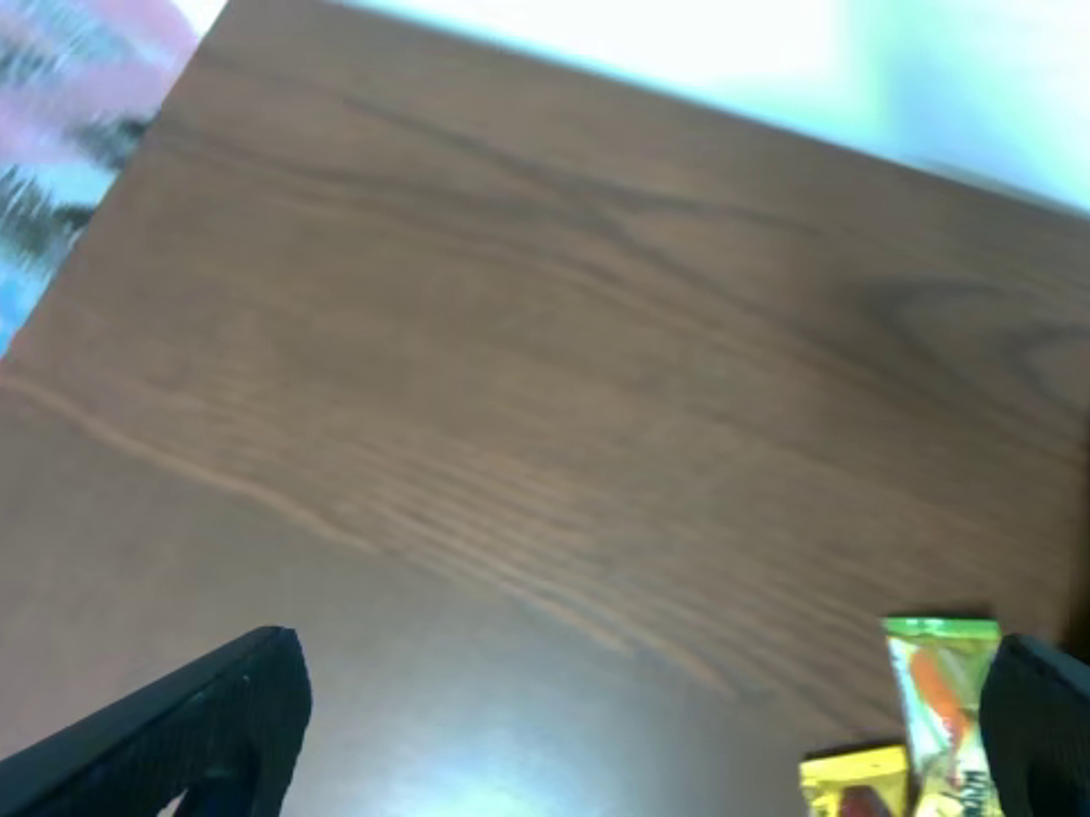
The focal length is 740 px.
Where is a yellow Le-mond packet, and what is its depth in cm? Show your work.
Location: (852, 784)
Edges: (802, 781), (907, 781)
Size in pixels = 907 - 802 = 105 px
True size ≈ 5.3 cm
Distance from the camera = focal length · true size / size in pixels = 740 · 5.3 / 105 = 37.4 cm
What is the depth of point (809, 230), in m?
0.480
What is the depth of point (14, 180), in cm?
69.2
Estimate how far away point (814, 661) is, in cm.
41.0
